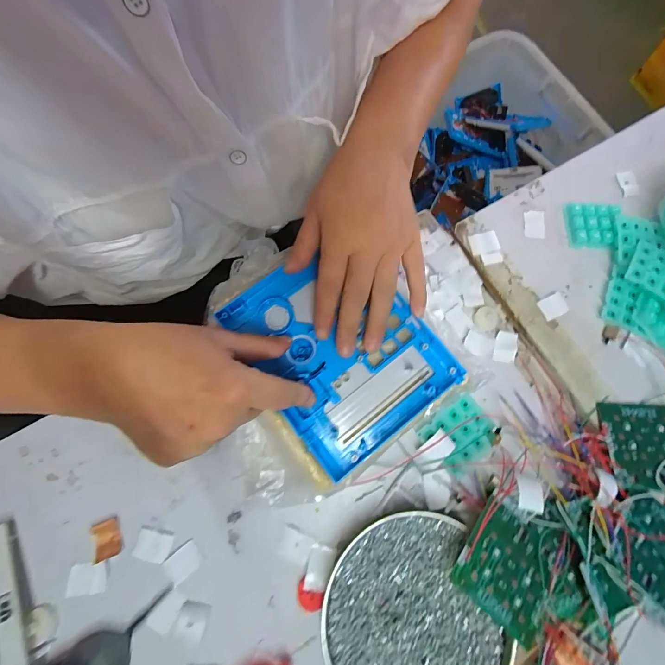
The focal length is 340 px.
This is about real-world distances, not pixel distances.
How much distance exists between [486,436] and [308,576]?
0.180 metres

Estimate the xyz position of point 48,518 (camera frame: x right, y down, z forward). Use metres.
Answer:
(-0.221, 0.144, 0.299)

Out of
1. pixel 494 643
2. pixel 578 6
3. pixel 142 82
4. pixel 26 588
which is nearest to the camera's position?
pixel 142 82

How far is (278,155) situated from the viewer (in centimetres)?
25.9

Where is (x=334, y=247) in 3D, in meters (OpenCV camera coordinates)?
(0.003, -0.064, 0.253)

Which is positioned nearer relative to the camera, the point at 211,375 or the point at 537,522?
the point at 211,375

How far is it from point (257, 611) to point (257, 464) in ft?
0.347

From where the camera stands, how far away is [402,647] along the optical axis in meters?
0.258

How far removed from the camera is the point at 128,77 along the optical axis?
182 mm

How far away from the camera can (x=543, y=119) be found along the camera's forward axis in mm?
785

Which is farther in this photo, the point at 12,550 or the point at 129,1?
the point at 12,550

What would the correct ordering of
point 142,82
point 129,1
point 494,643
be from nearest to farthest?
point 129,1 < point 142,82 < point 494,643

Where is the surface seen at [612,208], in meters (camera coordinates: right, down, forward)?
(0.283, -0.126, 0.317)

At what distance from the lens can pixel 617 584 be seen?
0.792 ft

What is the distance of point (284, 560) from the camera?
0.941 ft

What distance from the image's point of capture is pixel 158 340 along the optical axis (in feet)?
0.700

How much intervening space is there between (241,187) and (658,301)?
14.59 inches

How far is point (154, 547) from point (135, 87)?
0.320 meters

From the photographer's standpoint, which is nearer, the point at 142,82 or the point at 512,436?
the point at 142,82

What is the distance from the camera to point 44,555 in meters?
0.293

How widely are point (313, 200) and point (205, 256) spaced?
0.403ft

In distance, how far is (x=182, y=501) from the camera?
0.300m

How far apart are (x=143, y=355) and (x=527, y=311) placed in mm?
306
